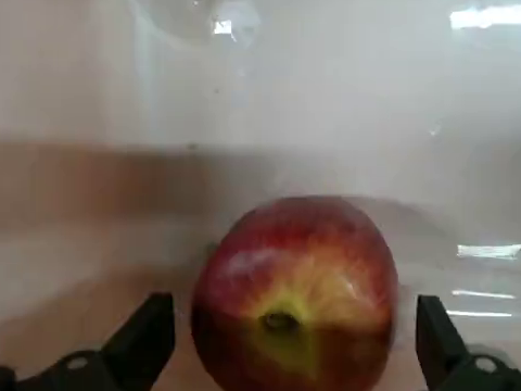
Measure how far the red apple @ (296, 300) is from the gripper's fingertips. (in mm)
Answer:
24
